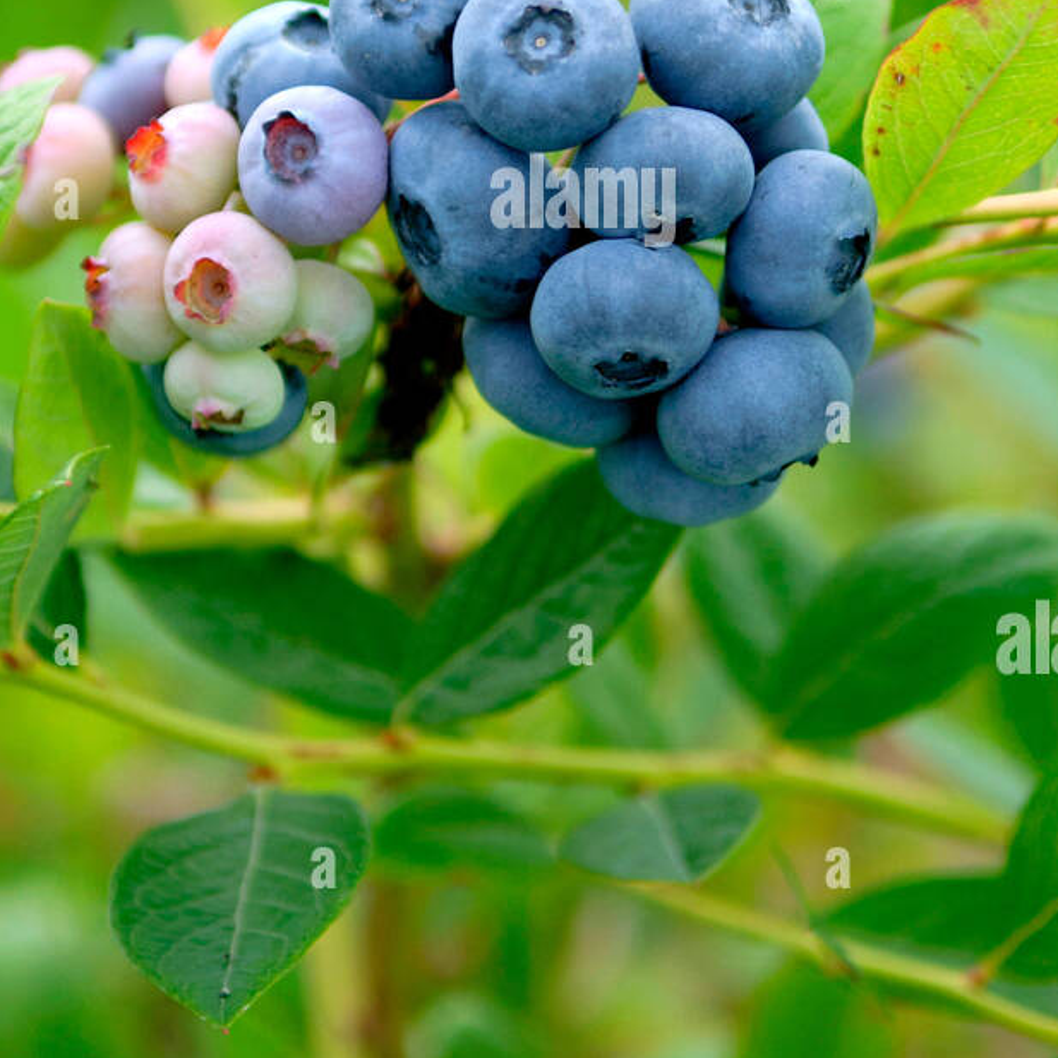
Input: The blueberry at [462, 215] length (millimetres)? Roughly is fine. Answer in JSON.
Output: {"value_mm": 18}
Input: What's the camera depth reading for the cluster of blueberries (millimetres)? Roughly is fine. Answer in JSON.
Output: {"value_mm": 228}
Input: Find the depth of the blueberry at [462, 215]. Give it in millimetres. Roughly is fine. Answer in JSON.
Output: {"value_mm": 228}
